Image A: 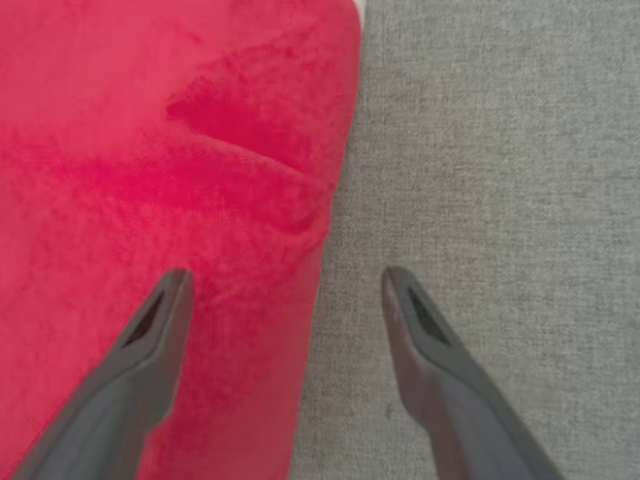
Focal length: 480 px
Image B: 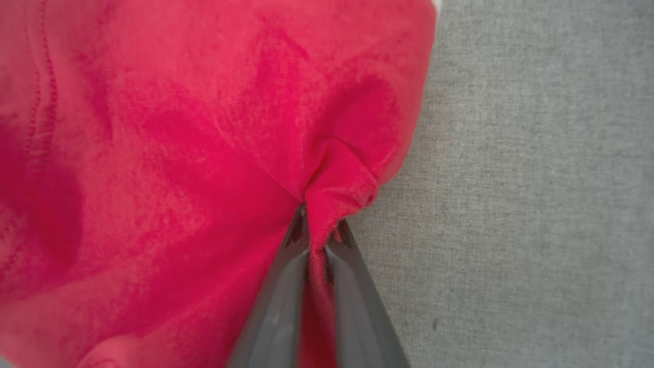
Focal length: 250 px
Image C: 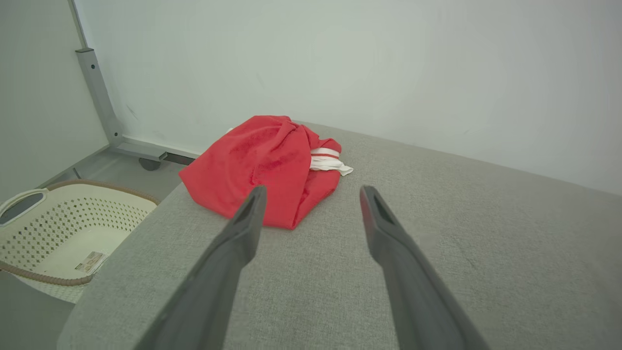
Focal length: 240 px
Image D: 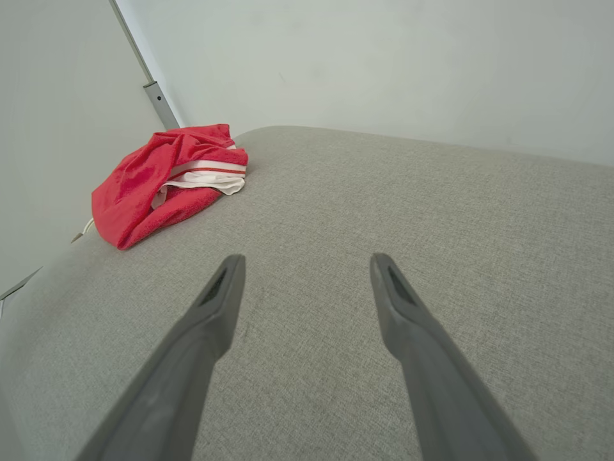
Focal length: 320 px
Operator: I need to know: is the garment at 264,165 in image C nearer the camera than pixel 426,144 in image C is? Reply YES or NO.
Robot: YES
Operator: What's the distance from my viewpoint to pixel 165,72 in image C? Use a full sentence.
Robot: Pixel 165,72 in image C has a depth from the camera of 663 mm.
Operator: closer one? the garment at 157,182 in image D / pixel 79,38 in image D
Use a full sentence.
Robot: When the garment at 157,182 in image D and pixel 79,38 in image D are compared by distance to the camera, the closer is the garment at 157,182 in image D.
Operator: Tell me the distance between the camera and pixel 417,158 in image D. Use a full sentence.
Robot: From the look of it, pixel 417,158 in image D is 330 mm from the camera.
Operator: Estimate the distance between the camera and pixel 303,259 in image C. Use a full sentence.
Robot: The range from the camera to pixel 303,259 in image C is 231 mm.
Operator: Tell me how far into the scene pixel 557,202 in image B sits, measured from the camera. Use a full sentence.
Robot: Pixel 557,202 in image B appears at a camera distance of 84 mm.
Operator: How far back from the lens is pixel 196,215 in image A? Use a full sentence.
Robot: Pixel 196,215 in image A lies at roughly 109 mm from the camera.
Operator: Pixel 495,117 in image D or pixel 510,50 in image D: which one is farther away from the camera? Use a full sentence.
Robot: Looking at pixel 495,117 in image D and pixel 510,50 in image D, the one further back is pixel 495,117 in image D.
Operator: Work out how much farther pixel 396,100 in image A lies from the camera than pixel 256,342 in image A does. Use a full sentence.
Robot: The additional distance from the camera to pixel 396,100 in image A, beyond pixel 256,342 in image A, is 30 mm.
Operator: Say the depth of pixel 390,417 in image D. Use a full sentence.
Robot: The distance between the camera and pixel 390,417 in image D comes out to 153 mm.
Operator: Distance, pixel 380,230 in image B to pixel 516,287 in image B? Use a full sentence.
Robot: The vector from pixel 380,230 in image B to pixel 516,287 in image B has a length of 51 mm.
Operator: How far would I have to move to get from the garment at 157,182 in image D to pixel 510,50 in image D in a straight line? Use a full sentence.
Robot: Measured in 3D, the distance from the garment at 157,182 in image D to pixel 510,50 in image D is 452 mm.
